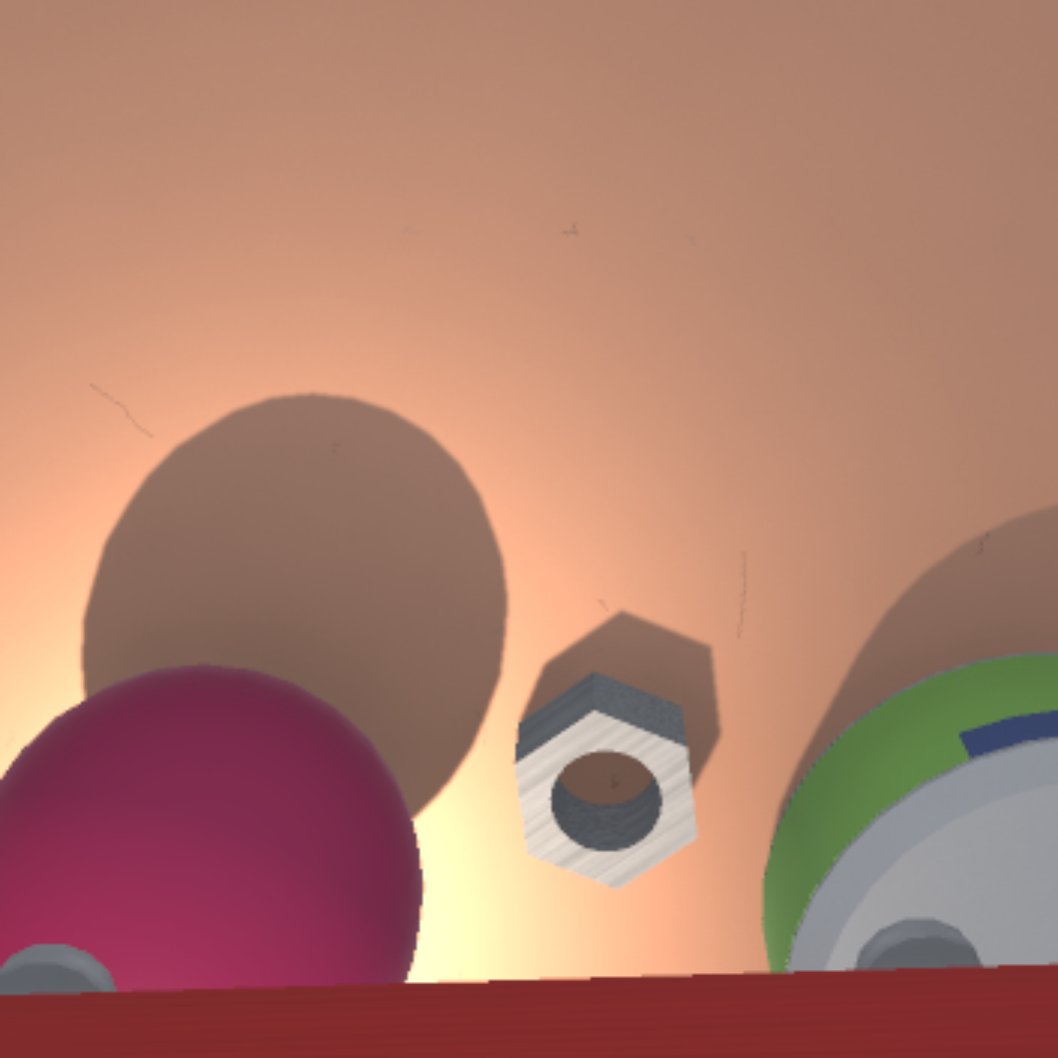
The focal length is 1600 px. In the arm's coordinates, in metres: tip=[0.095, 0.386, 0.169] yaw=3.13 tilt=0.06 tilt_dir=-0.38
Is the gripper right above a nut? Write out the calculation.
Nut: at (597, 828)
Going straight down, the gripper lands at: (546, 316)
Error right in the image ≈ 0.007 m
Error up in the image ≈ -0.079 m
Image right, in the arm's axes = (cos(yaw), sin(yaw)) = (cos(3.13), sin(3.13)) = (-1.000, 0.012)
Image up, in the arm's axes = (-sin(yaw), cos(yaw)) = (-0.012, -1.000)
Move = error right · image right + error up · image up = 0.007 · (-1.000, 0.012) + (-0.079) · (-0.012, -1.000) = (-0.006, 0.079) m
Target = tip + move = (0.095, 0.386) + (-0.006, 0.079) = (0.089, 0.465) m
Distance to move = √((-0.006)² + 0.079²) = 0.079 m
Lined up (within 0.02 m)? 0.079 ≥ 0.02, so no
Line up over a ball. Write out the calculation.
Ball: at (196, 840)
Going straight down, the gripper lands at: (546, 316)
Error right in the image ≈ -0.042 m
Error up in the image ≈ -0.053 m
Image right, in the arm's axes = (cos(yaw), sin(yaw)) = (cos(3.13), sin(3.13)) = (-1.000, 0.012)
Image up, in the arm's axes = (-sin(yaw), cos(yaw)) = (-0.012, -1.000)
Move = error right · image right + error up · image up = -0.042 · (-1.000, 0.012) + (-0.053) · (-0.012, -1.000) = (0.043, 0.052) m
Target = tip + move = (0.095, 0.386) + (0.043, 0.052) = (0.138, 0.438) m
Distance to move = √(0.043² + 0.052²) = 0.067 m
Lined up before the move (within 0.02 m)? 0.067 ≥ 0.02, so no
